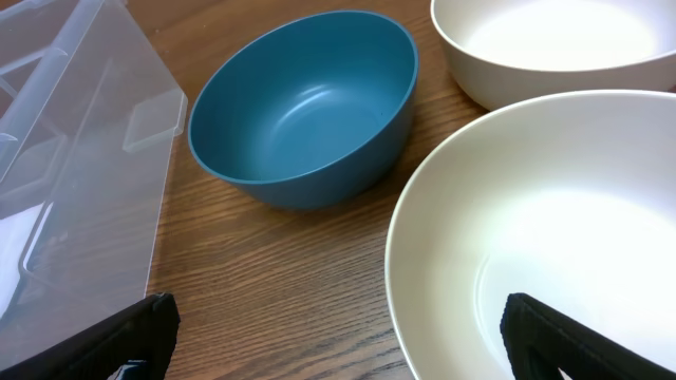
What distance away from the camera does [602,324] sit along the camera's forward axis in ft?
0.52

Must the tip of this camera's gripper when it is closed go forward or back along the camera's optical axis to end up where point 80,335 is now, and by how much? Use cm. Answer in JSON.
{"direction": "back", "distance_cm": 2.5}

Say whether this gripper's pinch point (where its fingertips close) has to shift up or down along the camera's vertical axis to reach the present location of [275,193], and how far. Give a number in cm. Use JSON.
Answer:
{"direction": "up", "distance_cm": 3.2}

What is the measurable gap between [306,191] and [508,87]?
133 mm

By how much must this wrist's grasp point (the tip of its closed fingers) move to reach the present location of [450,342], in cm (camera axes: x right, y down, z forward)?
(5.6, 3.9, 6.9)

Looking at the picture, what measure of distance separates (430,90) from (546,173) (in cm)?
12.7

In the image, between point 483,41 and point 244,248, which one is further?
point 483,41

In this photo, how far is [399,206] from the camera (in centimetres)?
16.4

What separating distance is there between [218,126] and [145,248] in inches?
4.39

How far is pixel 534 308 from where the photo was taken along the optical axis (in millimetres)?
82

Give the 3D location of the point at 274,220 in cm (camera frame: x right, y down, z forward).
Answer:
(-4.6, 2.4, 26.1)

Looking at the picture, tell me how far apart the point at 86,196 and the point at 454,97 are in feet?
0.90

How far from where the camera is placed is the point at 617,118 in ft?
0.54

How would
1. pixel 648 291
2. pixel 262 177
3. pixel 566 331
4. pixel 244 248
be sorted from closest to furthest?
1. pixel 566 331
2. pixel 648 291
3. pixel 244 248
4. pixel 262 177

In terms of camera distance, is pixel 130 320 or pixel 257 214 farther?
pixel 257 214

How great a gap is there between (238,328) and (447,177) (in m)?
0.16

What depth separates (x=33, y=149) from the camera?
0.18m

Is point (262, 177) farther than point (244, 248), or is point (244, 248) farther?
point (262, 177)

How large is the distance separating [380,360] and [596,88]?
185 mm

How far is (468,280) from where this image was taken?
0.18m

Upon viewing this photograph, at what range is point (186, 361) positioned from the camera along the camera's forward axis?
8.62 inches

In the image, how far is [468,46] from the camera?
11.31 inches

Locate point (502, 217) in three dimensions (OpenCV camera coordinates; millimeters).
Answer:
(95, 17, 194)

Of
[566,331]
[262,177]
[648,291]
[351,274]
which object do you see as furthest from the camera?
[262,177]

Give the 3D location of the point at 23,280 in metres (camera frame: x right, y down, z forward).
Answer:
(-0.156, 0.046, 0.170)

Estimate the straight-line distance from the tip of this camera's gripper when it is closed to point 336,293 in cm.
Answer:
12.2

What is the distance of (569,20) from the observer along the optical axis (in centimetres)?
27.3
